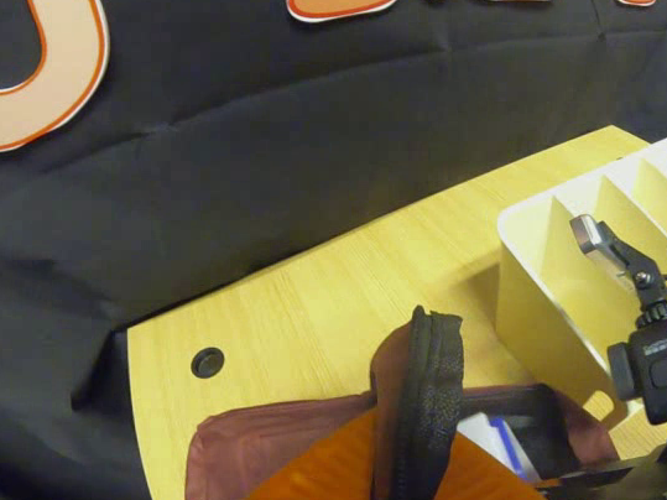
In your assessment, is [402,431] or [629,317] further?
[629,317]

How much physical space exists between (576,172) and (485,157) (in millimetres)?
199

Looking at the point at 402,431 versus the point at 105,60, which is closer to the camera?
the point at 402,431

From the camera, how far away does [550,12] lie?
41.7 cm

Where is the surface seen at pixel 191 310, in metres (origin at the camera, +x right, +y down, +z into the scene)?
(-0.236, 0.109, 0.614)

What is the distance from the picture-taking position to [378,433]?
0.370 feet

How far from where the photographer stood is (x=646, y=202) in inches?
15.28

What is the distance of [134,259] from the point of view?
1.673 ft

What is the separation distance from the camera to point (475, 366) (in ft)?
1.430

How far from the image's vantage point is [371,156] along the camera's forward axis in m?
0.544

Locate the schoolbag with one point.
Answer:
(265, 442)

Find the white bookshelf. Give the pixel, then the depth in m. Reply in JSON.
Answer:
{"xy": [649, 238], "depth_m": 0.328}

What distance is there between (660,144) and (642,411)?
393 mm

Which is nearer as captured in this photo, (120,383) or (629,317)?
(629,317)

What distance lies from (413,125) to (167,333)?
0.522m

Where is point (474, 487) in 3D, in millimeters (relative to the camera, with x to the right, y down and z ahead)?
(35, 73, 83)

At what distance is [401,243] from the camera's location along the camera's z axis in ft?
2.039

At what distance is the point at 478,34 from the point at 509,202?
33.6 centimetres

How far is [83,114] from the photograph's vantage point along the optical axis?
1.132 feet
